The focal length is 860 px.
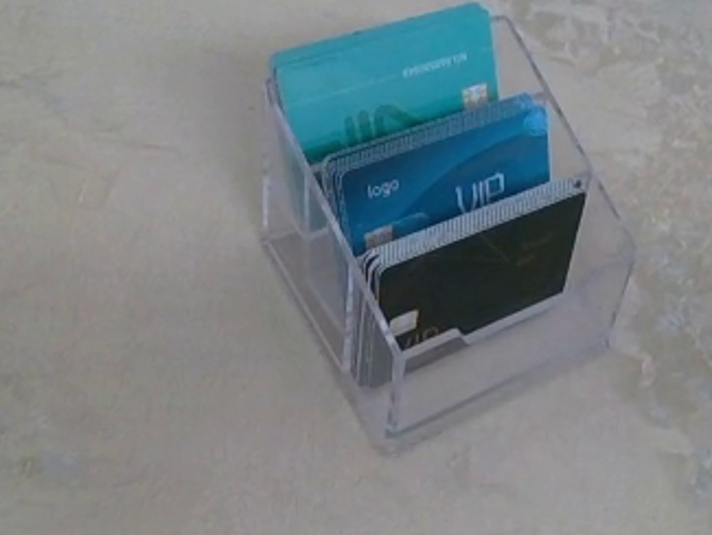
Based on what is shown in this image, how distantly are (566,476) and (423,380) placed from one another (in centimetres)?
6.2

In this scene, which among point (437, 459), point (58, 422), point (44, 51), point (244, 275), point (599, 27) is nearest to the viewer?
point (58, 422)

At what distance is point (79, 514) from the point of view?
260 mm

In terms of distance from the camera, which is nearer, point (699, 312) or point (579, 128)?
point (699, 312)

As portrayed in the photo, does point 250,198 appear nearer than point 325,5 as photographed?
Yes

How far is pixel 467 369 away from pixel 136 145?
154mm

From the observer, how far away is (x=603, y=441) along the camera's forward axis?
1.032ft

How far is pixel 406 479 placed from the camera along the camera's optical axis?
0.952 feet

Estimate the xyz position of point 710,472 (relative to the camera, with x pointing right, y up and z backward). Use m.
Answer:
(0.133, -0.077, -0.318)

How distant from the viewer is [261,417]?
0.952ft

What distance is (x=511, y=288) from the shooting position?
0.306 meters

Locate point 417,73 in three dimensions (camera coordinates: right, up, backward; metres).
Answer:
(0.021, 0.066, -0.302)

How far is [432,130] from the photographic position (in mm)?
292

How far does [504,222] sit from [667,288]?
113 millimetres

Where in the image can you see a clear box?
(518, 371)

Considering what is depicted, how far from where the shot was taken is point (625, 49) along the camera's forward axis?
42.8 centimetres

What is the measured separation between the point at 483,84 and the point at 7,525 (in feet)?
0.719

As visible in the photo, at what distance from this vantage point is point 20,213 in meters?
0.310
